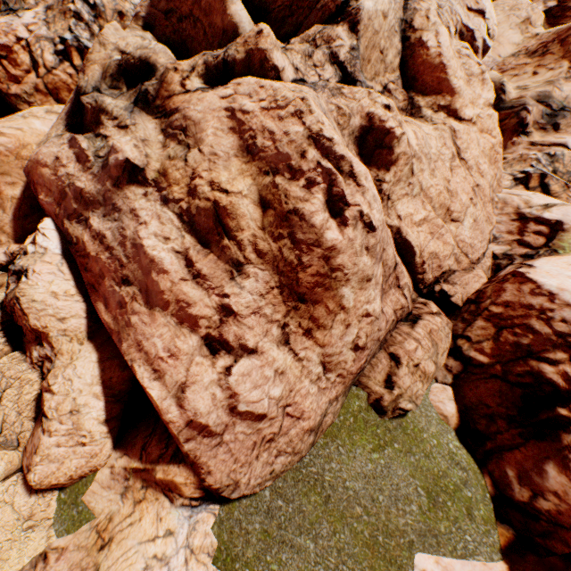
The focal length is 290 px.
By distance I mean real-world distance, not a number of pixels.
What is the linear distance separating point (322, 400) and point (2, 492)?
626 cm

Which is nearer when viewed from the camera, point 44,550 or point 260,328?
point 260,328

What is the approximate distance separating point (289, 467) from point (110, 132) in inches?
310

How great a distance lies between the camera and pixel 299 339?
517cm

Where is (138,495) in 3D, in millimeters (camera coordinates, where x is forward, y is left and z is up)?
(5523, 2839, -4065)

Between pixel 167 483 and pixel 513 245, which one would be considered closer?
pixel 167 483

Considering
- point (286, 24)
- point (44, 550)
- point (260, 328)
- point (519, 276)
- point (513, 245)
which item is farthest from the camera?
point (513, 245)

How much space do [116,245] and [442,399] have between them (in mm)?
7705

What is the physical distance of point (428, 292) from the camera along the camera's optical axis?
7.59 meters

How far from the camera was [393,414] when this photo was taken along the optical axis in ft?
19.5

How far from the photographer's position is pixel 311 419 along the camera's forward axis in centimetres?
554

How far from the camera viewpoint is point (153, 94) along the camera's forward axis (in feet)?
20.8

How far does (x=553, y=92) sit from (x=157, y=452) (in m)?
18.5

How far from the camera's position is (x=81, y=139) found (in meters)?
6.08

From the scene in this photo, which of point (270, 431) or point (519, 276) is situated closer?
point (270, 431)

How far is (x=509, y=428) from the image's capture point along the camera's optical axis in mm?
5734

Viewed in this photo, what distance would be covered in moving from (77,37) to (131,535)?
207 ft

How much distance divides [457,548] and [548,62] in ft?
61.3

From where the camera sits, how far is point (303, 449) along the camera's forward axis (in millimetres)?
5609

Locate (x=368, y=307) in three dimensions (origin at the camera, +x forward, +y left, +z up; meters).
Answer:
(5.34, -1.56, -0.41)

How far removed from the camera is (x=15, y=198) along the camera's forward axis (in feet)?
23.3

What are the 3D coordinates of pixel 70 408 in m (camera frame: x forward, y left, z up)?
(5.56, 4.20, -2.39)

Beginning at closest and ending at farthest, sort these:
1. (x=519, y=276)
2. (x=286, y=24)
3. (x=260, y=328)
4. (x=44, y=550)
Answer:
(x=260, y=328) → (x=44, y=550) → (x=519, y=276) → (x=286, y=24)
